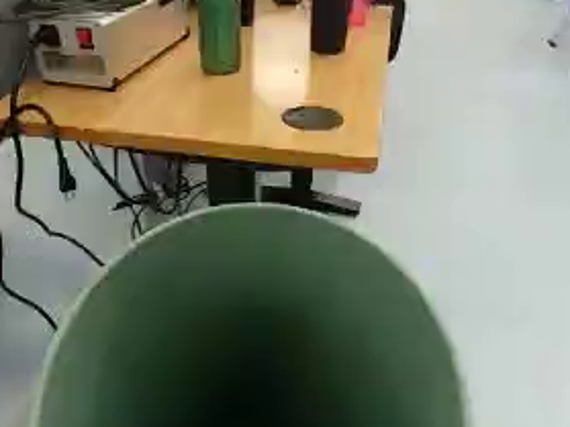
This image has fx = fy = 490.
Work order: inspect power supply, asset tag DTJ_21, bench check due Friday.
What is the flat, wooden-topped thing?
A table

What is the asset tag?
DTJ_21

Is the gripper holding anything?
No gripper fingers are visible, so it's unclear whether the large green cup-like object in front is being held.

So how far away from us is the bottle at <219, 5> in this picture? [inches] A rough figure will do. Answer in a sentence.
That's 33 inches.

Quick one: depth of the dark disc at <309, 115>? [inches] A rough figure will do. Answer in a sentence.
It's roughly 30 inches from the lens.

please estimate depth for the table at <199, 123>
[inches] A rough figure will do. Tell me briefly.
29 inches from the camera.

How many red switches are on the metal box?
There is one red switch.

